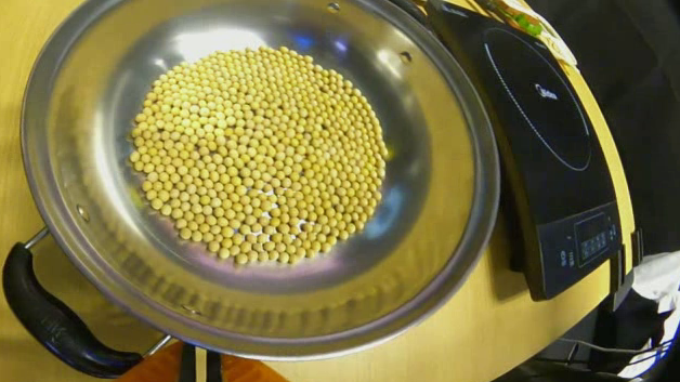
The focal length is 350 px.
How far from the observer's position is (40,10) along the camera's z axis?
20.0cm

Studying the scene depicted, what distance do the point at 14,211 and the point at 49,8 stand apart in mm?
247

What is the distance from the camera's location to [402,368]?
0.227 meters

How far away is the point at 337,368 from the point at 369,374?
28 mm

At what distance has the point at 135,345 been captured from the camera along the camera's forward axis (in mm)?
156

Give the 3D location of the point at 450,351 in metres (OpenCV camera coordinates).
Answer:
(0.106, 0.142, 0.250)

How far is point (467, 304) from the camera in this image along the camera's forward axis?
27.0 cm

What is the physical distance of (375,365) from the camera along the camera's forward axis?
0.219 metres

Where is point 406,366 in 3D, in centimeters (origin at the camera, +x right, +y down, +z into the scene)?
(6.3, 14.3, 22.9)

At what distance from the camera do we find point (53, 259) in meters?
0.149

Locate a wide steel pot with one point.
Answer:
[92, 147]

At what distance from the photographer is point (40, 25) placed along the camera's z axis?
7.70 inches

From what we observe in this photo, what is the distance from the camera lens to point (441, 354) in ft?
0.805

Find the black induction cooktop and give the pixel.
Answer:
(537, 115)
